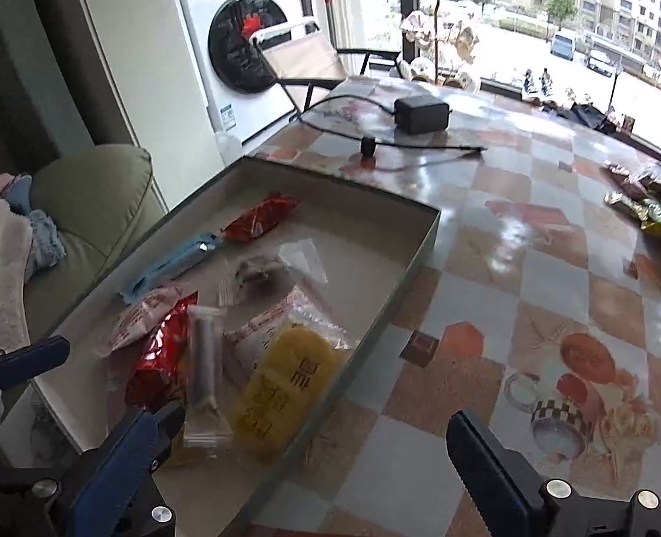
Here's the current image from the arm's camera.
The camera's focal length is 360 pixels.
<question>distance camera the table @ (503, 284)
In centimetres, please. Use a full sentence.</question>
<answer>The depth of the table @ (503, 284) is 26.7 centimetres.</answer>
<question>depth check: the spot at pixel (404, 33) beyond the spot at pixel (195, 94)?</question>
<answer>yes</answer>
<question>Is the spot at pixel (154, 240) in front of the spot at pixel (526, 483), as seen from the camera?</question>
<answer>no</answer>
